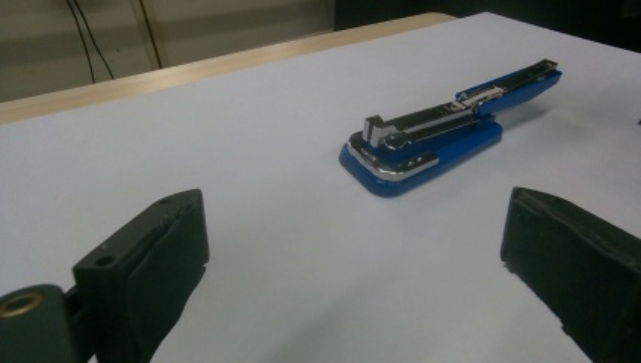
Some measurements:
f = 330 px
Input: Taking the spot at pixel x=461, y=298 as the reference, how far behind it is the stapler at x=445, y=129 in depth, in m? Round it. Answer in JSON.
Output: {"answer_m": 0.07}
Input: For this photo, is the spot at pixel x=206, y=53 or the spot at pixel x=105, y=286 closer to the camera? Answer in JSON.
Output: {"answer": "spot at pixel x=105, y=286"}
Input: From the stapler at x=445, y=129, how far is the spot at pixel x=105, y=286, in m? Round it. Answer in JSON.
Output: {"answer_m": 0.22}
Input: From this vantage point, how far off is the spot at pixel x=594, y=276, in m? Round it. Answer in JSON.
Output: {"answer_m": 0.06}
Input: Along the viewing direction, how far away is the spot at pixel x=458, y=152, in m? Round it. Answer in JSON.
Output: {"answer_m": 0.24}
